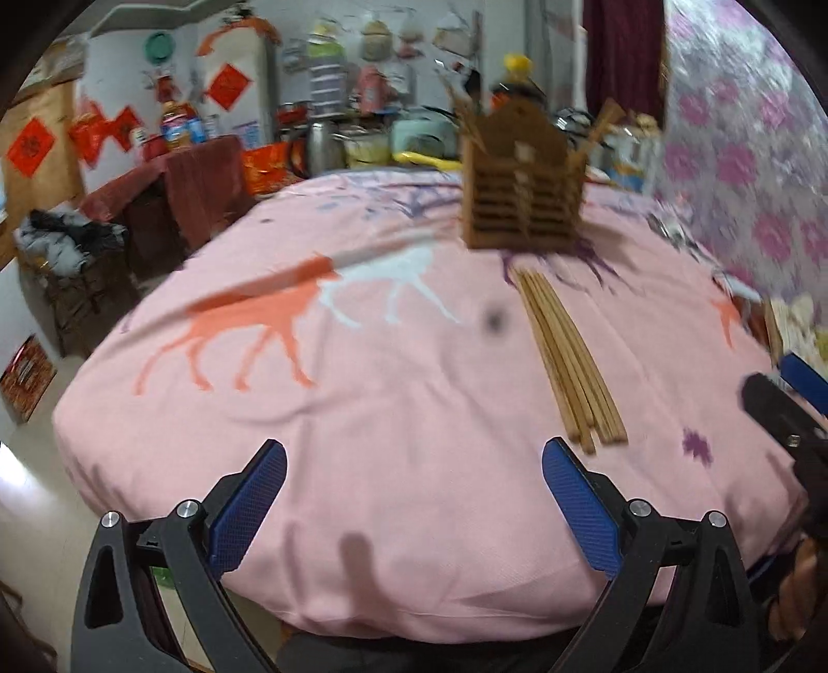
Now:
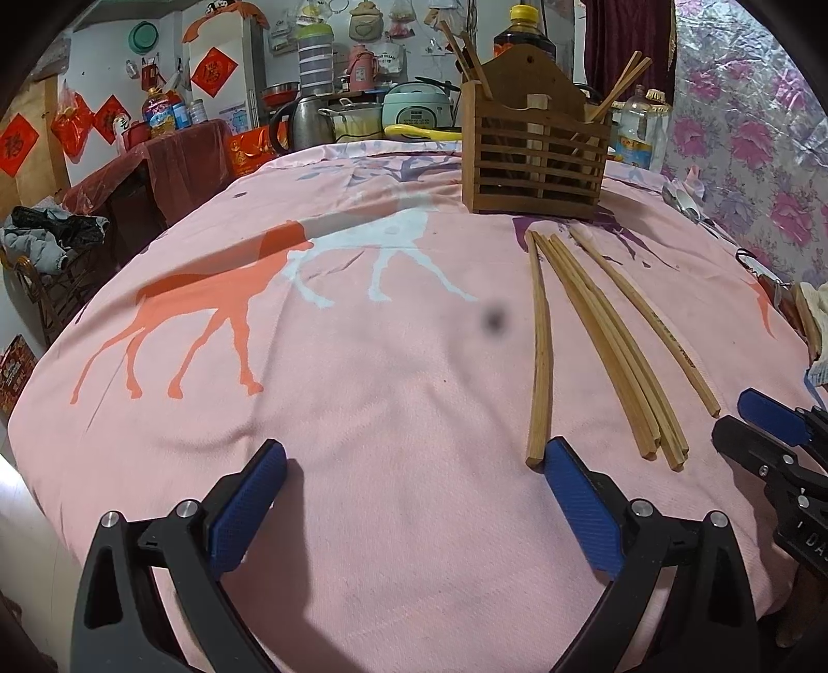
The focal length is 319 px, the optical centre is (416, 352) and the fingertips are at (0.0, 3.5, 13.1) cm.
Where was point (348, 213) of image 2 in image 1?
[367, 249]
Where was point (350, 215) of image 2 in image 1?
[369, 250]
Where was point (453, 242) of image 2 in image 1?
[451, 275]
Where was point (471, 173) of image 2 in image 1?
[468, 216]
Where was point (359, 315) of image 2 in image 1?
[380, 333]
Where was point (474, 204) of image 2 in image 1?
[470, 242]
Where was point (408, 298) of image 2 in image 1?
[415, 322]
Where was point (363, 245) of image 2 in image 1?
[380, 278]
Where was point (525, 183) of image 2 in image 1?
[513, 223]
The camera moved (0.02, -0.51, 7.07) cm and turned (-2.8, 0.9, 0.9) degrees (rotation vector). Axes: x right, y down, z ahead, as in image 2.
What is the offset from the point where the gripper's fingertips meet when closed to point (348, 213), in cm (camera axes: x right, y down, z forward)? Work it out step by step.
In image 1: (367, 249)
Lens distortion: too large to triangulate
Depth by eye ≈ 27.1 cm
Right of the camera ≈ -6.3 cm
Down from the camera ≈ -12.8 cm
Offset = (right, down, depth) − fingertips = (-6.3, -12.8, 27.1) − (0.0, 3.5, 13.1) = (-6.3, -16.3, 14.0) cm
Is that point where the fingertips would close? no
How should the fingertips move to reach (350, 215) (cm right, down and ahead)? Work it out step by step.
In image 1: (369, 250)
Lens distortion: too large to triangulate
Depth by eye ≈ 27.1 cm
Right of the camera ≈ -6.0 cm
Down from the camera ≈ -12.7 cm
Offset = (right, down, depth) − fingertips = (-6.0, -12.7, 27.1) − (0.0, 3.5, 13.1) = (-6.0, -16.2, 14.0) cm
Is that point where the fingertips would close? no
